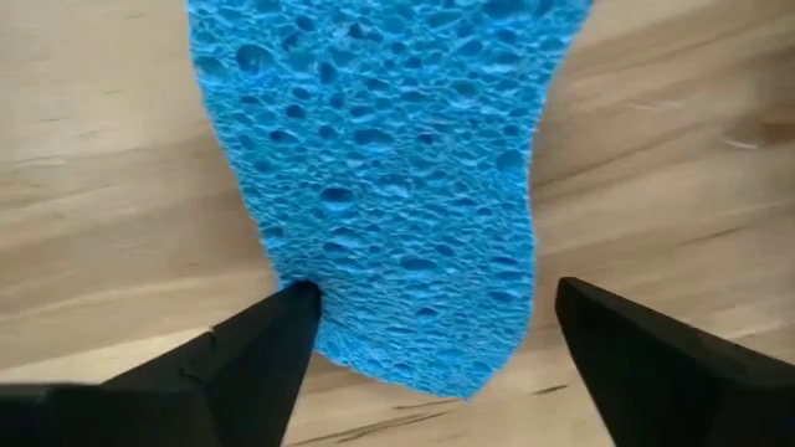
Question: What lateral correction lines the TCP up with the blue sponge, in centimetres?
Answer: left: 1.5

